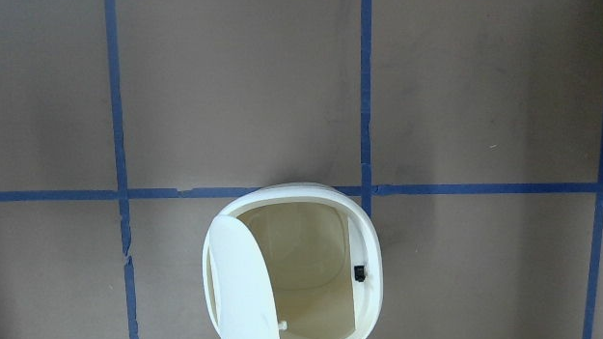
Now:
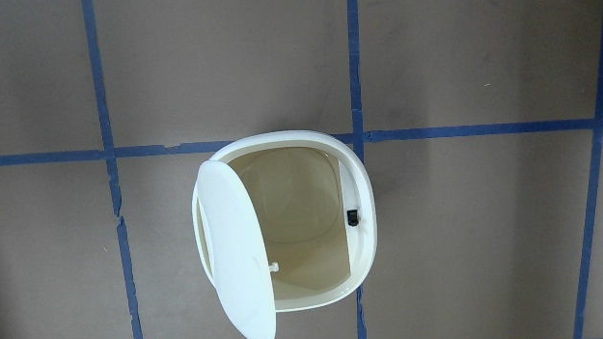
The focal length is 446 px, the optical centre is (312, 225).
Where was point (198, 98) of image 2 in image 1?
[213, 146]
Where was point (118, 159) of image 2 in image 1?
[130, 200]
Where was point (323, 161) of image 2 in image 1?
[331, 214]
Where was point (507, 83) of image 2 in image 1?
[513, 145]
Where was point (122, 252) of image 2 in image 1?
[127, 291]
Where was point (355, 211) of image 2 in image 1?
[362, 267]
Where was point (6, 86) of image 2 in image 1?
[29, 125]
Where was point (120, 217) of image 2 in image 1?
[128, 256]
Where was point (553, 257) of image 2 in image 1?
[556, 316]
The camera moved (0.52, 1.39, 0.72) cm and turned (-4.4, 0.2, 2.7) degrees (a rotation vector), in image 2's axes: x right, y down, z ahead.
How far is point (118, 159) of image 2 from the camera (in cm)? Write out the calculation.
In image 1: (130, 200)
Lens distortion: small
Without the rotation = (130, 200) rotated by (4.4, -0.2, -2.7) degrees = (125, 174)
Parallax in y = 174 - 159 = 15 px
Pixels from centre = 174 - 225 = -51 px
Depth = (focal length × move down - pixels from centre × move ahead) / parallax = (446 × 1.39 - (-51) × 0.72) / 15 = (619.94 - (-36.72)) / 15 = 656.66 / 15 = 43.8 cm
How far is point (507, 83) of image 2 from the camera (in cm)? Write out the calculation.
In image 1: (513, 145)
Lens distortion: small
Without the rotation = (513, 145) rotated by (4.4, -0.2, -2.7) degrees = (510, 100)
Parallax in y = 100 - 83 = 17 px
Pixels from centre = 100 - 225 = -125 px
Depth = (focal length × move down - pixels from centre × move ahead) / parallax = (446 × 1.39 - (-125) × 0.72) / 17 = (619.94 - (-90)) / 17 = 709.94 / 17 = 41.8 cm
